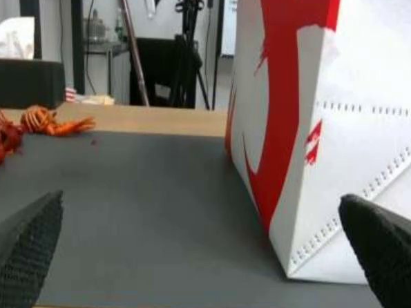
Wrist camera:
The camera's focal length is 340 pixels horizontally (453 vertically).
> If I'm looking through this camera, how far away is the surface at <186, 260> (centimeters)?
25.2 cm.
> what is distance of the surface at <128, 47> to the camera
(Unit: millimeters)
2706 mm.
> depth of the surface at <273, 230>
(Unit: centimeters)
26.5 cm.
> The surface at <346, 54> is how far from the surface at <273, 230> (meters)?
0.108 m.
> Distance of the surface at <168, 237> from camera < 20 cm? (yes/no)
No.
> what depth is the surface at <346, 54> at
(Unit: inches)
8.4 in.
